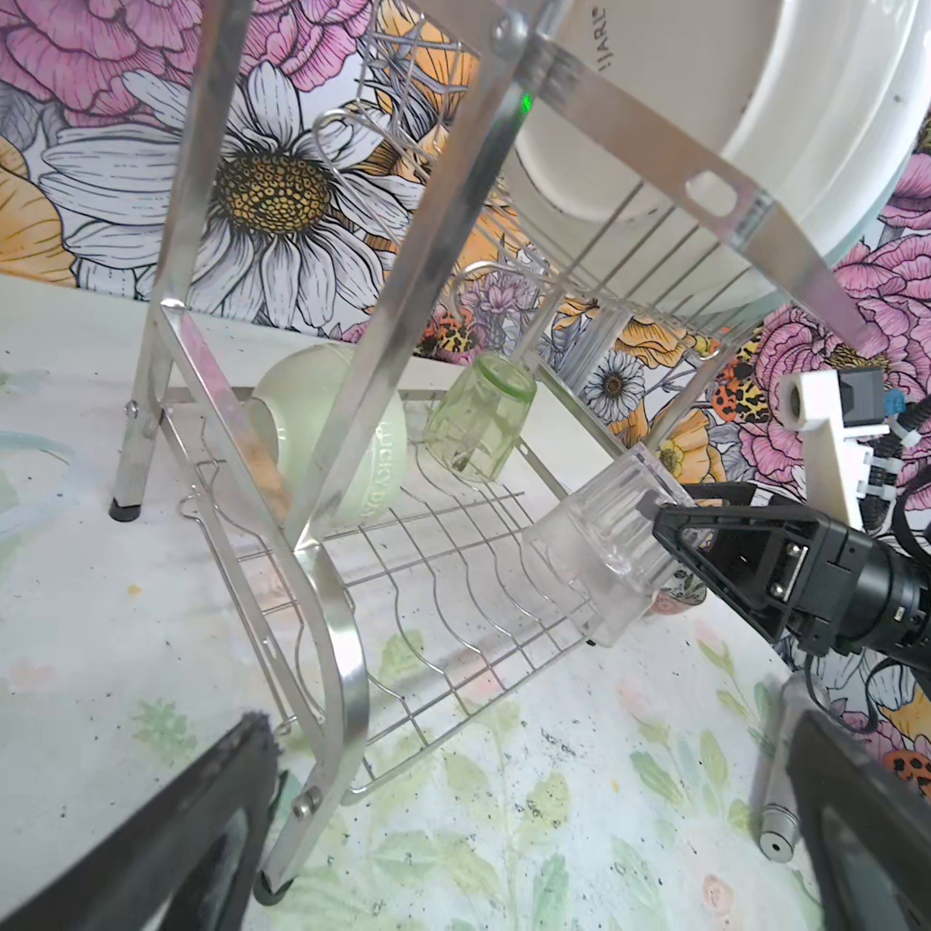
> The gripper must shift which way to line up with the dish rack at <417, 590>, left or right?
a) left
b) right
a) left
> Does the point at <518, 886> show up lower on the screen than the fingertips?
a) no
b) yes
b) yes
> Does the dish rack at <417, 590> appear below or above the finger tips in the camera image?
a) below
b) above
b) above
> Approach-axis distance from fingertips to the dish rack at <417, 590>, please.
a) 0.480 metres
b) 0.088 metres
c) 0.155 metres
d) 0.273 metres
d) 0.273 metres
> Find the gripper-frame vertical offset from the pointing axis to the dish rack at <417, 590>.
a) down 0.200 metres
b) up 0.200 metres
a) down 0.200 metres
